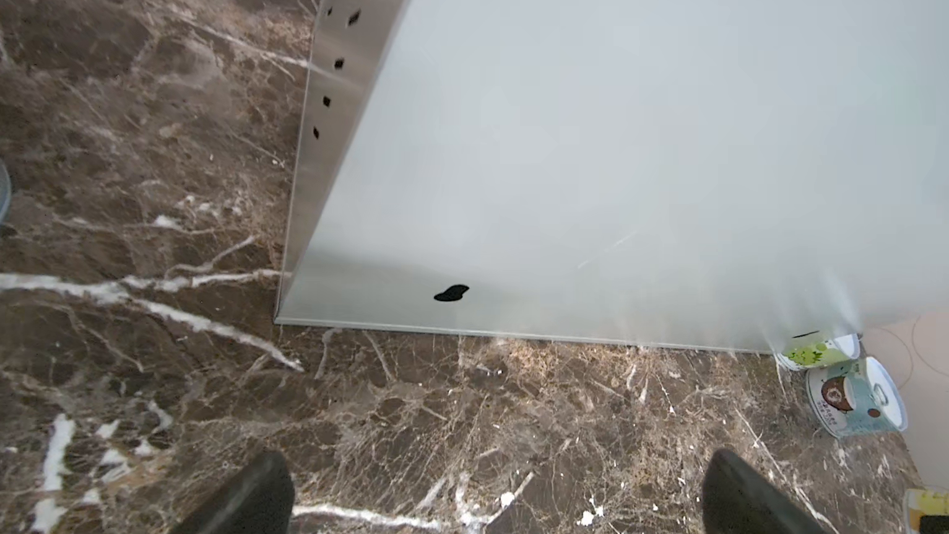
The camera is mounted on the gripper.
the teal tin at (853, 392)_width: 9.5 centimetres
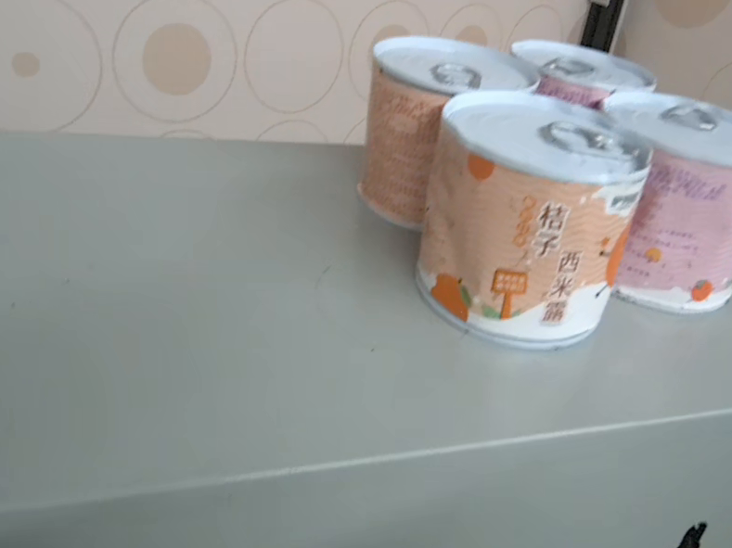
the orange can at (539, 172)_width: 6.7 centimetres
